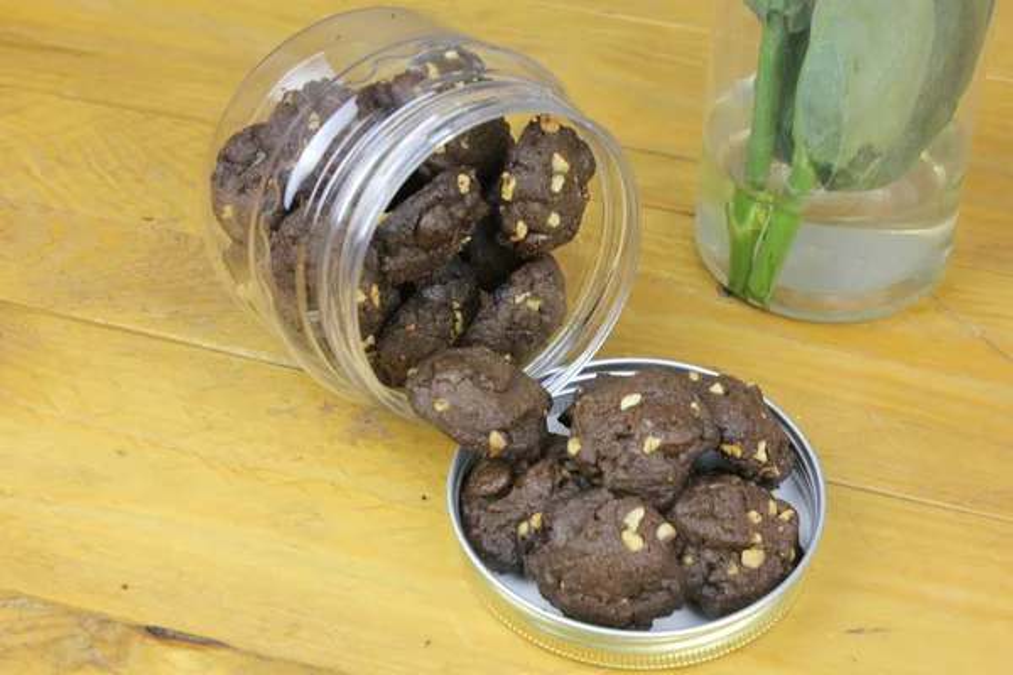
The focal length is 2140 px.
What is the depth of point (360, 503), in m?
0.53
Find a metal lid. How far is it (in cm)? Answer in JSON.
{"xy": [677, 626], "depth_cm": 49.2}
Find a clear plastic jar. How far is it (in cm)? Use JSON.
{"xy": [372, 178], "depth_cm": 49.9}
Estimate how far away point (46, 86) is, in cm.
67.0
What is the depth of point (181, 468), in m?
0.54
